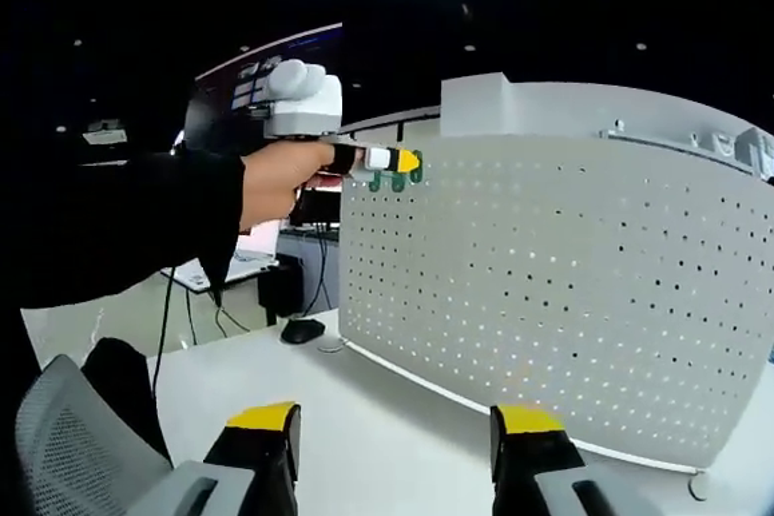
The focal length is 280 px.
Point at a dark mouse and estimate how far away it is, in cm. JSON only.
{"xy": [301, 332], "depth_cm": 55.5}
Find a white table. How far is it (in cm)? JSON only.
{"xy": [388, 388], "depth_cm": 41.6}
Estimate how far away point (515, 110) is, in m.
2.442
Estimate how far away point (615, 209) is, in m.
0.218
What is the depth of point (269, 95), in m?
0.196
